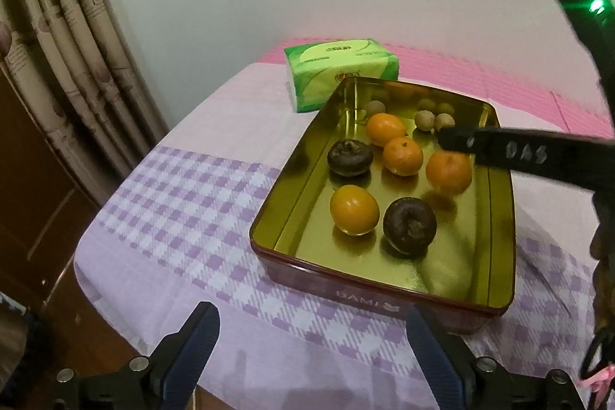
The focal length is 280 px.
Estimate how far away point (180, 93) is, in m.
0.833
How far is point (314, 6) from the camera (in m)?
0.452
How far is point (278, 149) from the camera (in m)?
0.302
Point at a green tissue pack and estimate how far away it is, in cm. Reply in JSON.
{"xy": [319, 67], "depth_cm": 29.4}
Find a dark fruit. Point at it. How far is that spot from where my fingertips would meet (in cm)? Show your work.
Where the fingertips would meet: pixel (311, 302), depth ≈ 13.1 cm
Dark fruit: pixel (409, 223), depth ≈ 20.1 cm
Forward = object depth − fingertip depth = 20.1 − 13.1 = 7.0 cm
Right of the fingertips ≈ 7.2 cm
Down from the fingertips ≈ -3.9 cm
Total distance = √(forward² + right² + down²) = √(7.0² + 7.2² + (-3.9)²) = 10.8 cm
